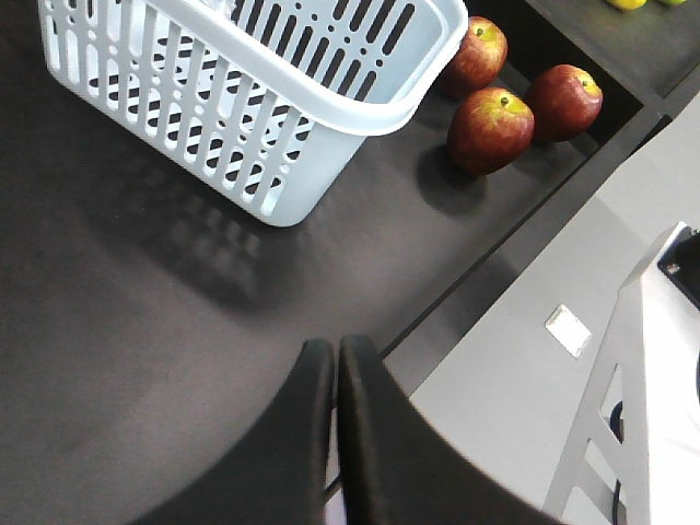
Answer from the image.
the depth at pixel column 30, row 267? Answer in a sentence. Seen from the camera, pixel column 30, row 267 lies at a depth of 31.9 centimeters.
Verify: pixel column 219, row 386 has smaller depth from the camera than pixel column 677, row 412. (yes/no) Yes
Pixel column 558, row 404 closer than pixel column 382, row 146? (yes/no) No
